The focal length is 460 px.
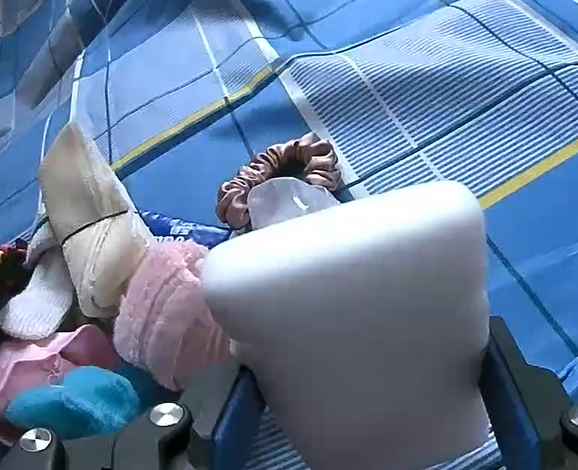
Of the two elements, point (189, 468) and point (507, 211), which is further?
point (507, 211)

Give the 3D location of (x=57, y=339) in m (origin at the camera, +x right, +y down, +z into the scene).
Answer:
(-0.103, 0.046, 0.181)

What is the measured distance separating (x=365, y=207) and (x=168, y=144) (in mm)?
243

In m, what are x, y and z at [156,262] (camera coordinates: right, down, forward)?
(-0.051, 0.011, 0.173)

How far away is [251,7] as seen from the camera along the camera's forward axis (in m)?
0.344

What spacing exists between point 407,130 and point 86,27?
0.398 meters

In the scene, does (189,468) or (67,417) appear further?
(67,417)

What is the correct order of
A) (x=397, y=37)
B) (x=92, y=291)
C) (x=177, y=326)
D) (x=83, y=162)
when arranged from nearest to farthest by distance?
(x=177, y=326) → (x=92, y=291) → (x=83, y=162) → (x=397, y=37)

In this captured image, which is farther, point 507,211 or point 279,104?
point 279,104

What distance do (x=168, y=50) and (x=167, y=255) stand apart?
10.23 inches

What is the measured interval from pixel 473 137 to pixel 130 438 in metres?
0.215

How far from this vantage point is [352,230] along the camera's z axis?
0.082 m

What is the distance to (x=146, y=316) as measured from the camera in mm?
166

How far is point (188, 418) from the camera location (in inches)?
3.25

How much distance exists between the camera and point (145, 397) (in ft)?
0.547

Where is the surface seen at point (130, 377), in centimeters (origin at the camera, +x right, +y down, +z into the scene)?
(-6.5, 5.7, 17.3)

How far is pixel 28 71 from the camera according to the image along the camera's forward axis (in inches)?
19.46

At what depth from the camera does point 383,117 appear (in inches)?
9.78

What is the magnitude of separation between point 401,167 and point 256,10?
0.202m

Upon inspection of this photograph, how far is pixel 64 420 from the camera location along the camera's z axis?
13.5cm

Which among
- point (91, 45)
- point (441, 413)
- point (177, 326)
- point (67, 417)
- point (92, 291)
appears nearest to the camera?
point (441, 413)

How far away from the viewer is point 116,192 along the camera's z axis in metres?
0.218

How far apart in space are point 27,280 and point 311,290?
0.205 metres
